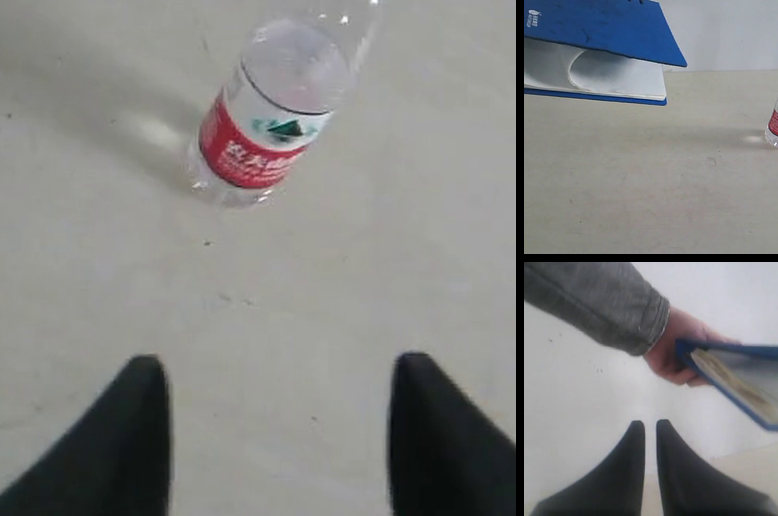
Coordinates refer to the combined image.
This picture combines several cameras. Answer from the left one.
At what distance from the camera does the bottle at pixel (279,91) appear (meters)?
0.408 meters

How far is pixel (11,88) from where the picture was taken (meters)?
0.504 meters

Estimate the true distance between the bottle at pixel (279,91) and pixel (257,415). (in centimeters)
19.4 centimeters

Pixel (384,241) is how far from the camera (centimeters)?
55.3 centimeters

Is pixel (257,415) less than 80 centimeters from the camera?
yes

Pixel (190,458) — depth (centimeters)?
45.1 centimeters

